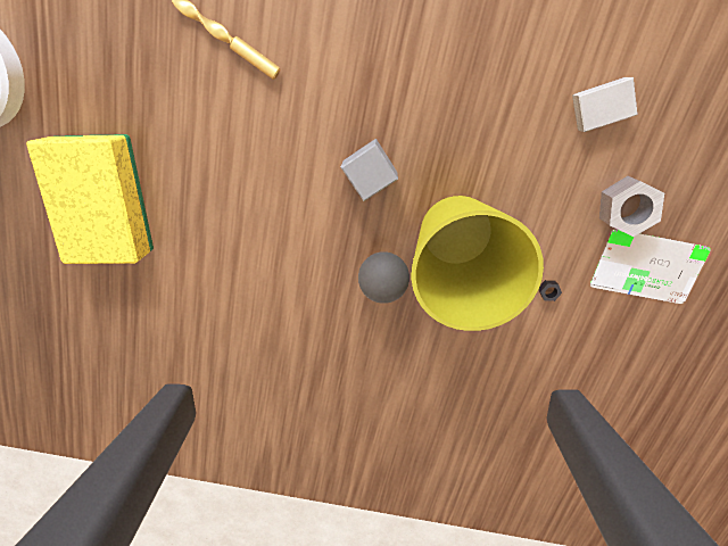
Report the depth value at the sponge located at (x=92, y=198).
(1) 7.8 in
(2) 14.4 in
(2)
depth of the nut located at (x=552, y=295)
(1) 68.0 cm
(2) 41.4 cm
(2)
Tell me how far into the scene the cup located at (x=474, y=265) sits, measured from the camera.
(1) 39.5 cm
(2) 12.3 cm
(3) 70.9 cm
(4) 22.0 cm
(1)
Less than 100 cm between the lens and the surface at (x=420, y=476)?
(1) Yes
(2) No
(1)
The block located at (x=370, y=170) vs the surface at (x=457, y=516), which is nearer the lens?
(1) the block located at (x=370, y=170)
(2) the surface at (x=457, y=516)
(1)
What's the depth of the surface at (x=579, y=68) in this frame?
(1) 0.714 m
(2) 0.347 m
(2)
